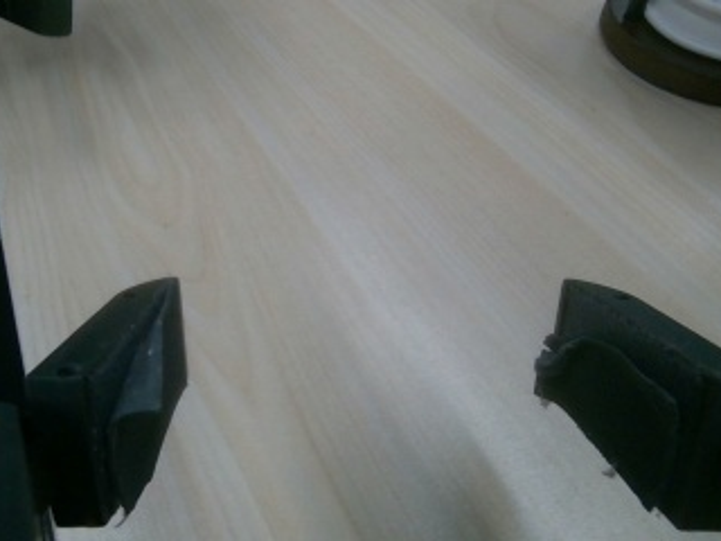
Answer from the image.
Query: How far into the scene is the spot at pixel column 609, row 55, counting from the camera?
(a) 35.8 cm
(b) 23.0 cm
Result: b
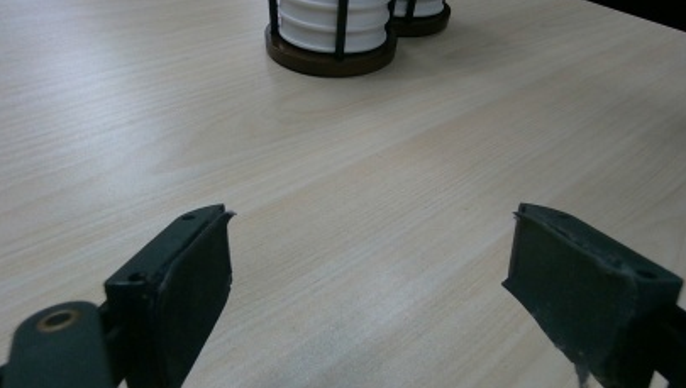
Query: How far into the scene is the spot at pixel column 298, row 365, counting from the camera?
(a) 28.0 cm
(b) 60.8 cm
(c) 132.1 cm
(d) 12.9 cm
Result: d
